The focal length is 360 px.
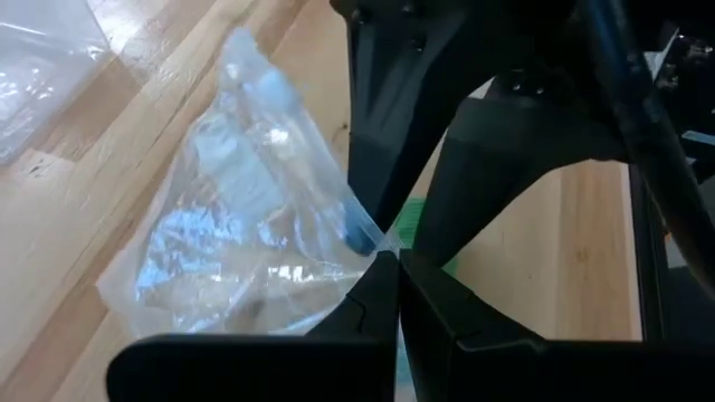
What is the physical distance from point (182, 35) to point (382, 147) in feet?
1.088

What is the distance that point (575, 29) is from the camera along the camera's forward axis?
107 mm

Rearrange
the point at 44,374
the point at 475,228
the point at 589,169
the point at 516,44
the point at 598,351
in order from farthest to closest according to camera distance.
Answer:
1. the point at 589,169
2. the point at 44,374
3. the point at 475,228
4. the point at 516,44
5. the point at 598,351

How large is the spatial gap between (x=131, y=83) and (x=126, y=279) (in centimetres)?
18.4

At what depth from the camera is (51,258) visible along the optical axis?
23.4cm

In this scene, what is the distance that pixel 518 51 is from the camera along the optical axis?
0.108 m

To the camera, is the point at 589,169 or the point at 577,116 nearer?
the point at 577,116

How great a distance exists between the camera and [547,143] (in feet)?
0.411

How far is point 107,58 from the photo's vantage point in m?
0.327

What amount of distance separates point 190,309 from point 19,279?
11.4 cm

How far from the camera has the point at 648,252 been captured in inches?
10.06

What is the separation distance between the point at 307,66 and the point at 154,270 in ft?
0.709

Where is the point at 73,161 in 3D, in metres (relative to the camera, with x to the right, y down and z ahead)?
(-0.217, -0.032, 0.272)

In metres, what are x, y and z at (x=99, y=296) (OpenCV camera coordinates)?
(-0.162, 0.058, 0.223)

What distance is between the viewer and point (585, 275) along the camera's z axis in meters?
0.247

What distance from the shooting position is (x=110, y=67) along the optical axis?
12.66 inches

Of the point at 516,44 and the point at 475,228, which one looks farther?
the point at 475,228

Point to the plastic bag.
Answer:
(241, 251)
